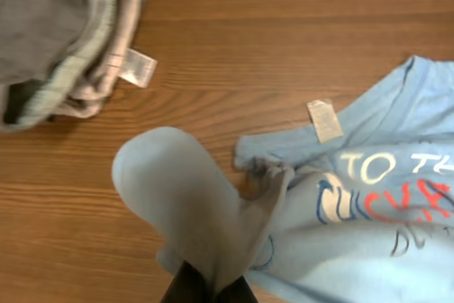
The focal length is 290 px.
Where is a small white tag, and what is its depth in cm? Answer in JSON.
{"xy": [322, 111], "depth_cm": 33.1}
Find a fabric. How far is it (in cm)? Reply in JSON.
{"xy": [376, 253], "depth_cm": 29.8}
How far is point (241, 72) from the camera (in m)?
0.344
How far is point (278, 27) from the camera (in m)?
0.343
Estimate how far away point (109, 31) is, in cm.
31.9
